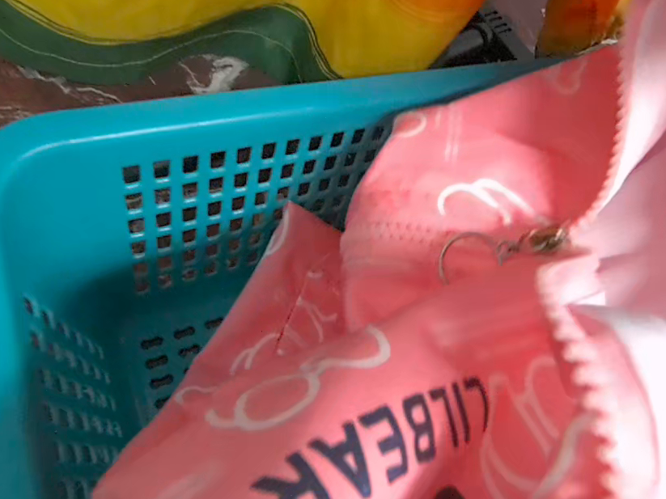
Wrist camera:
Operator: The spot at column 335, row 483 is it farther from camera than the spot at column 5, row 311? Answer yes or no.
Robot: no
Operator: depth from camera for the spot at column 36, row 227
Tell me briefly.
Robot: Estimated at 18.6 centimetres.
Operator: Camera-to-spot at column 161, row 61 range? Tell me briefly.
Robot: Looks like 31.2 centimetres.
